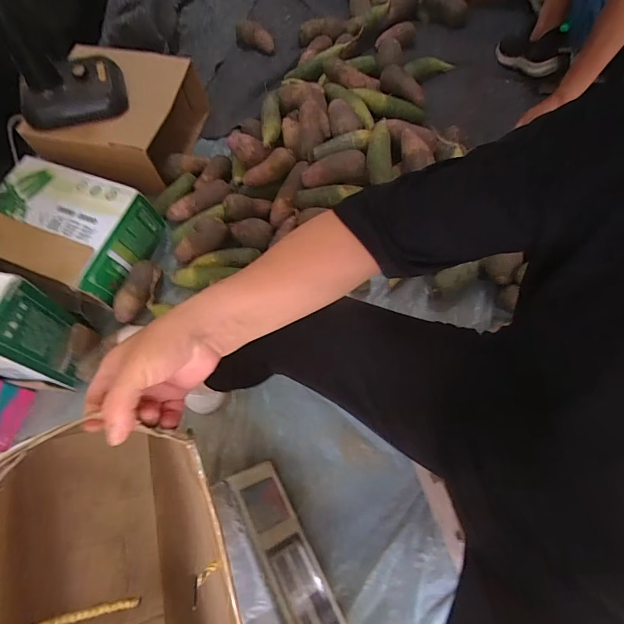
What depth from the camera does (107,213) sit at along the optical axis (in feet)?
2.921

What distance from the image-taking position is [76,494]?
1.603 ft

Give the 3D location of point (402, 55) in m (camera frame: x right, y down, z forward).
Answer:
(0.287, -0.813, 1.219)

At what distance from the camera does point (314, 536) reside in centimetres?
71.8

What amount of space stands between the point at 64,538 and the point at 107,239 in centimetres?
61.2

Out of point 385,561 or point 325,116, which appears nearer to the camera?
point 385,561

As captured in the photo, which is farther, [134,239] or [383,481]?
[134,239]

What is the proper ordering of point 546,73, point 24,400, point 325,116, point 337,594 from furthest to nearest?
point 546,73 > point 325,116 > point 24,400 > point 337,594

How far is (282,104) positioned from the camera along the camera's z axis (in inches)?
45.10

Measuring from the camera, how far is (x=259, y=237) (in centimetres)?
96.7

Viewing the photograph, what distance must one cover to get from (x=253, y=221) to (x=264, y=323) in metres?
0.671

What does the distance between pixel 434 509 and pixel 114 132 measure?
3.647ft

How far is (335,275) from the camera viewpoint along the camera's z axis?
0.355 metres

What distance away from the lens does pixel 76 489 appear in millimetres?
490

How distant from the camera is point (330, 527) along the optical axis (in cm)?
72.4

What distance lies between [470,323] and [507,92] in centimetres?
79.9

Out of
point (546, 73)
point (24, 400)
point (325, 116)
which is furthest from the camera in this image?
point (546, 73)

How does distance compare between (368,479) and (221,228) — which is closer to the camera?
(368,479)

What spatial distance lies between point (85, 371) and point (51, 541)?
445 mm

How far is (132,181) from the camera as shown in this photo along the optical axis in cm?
109.1

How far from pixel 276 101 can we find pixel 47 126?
0.605 meters

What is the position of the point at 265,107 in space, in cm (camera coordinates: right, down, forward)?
(-13.5, -59.2, 112.3)

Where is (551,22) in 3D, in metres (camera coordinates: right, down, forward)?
(0.675, -0.814, 1.073)
